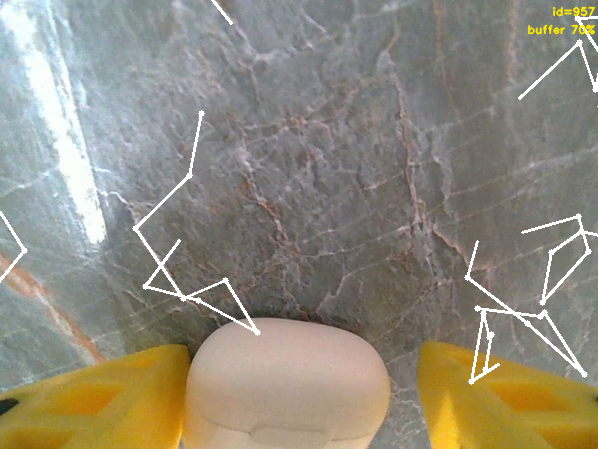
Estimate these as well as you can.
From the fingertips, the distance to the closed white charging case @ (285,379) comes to 1.7 centimeters.
